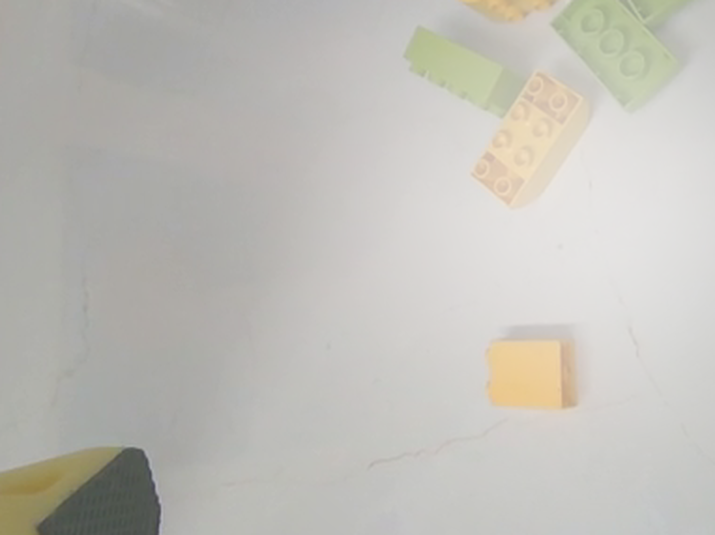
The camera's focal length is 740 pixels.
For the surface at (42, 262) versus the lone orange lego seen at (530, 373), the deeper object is the surface at (42, 262).
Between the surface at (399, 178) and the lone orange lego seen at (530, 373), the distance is 142 mm.
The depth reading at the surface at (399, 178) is 424 mm.
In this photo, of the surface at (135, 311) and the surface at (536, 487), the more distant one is the surface at (135, 311).
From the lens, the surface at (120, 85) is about 643 mm away.
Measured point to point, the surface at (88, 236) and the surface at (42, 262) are 80 mm apart.
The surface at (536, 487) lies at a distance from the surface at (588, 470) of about 30 mm.
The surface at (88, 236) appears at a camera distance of 654 mm.
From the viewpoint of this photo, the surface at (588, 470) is 333 mm away.
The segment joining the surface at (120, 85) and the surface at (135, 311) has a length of 199 mm.
